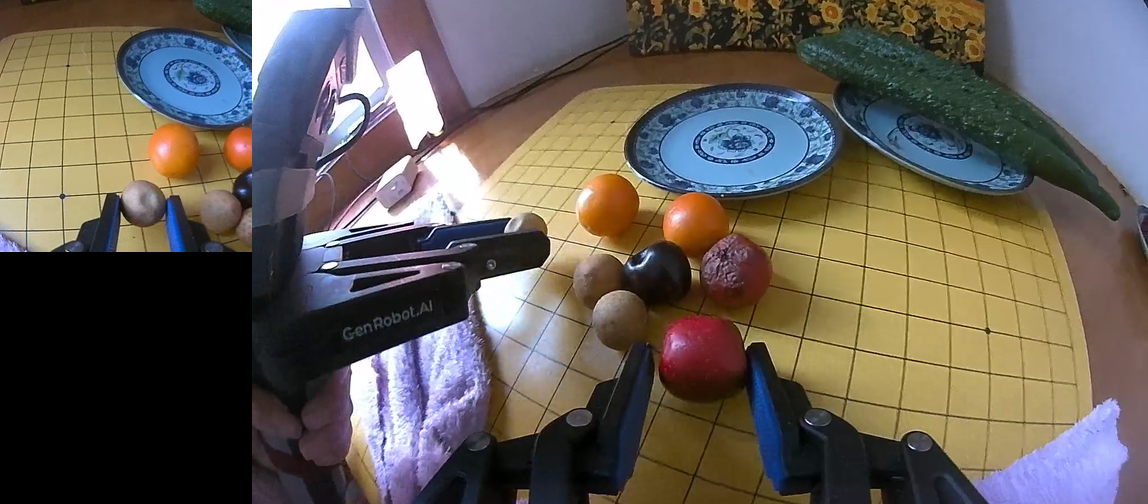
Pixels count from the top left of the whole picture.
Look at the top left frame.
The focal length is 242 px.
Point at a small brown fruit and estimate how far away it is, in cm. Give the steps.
Pixel: (142, 202)
Opposite edges: (141, 180), (146, 226)
Size in pixels = √((146 − 141)² + (226 − 180)²) = 46 px
True size ≈ 2.2 cm
Depth = focal length × true size / size in pixels = 242 × 2.2 / 46 = 11.6 cm
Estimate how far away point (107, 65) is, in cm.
22.4
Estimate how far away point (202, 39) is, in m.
0.26
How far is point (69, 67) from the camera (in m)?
0.22
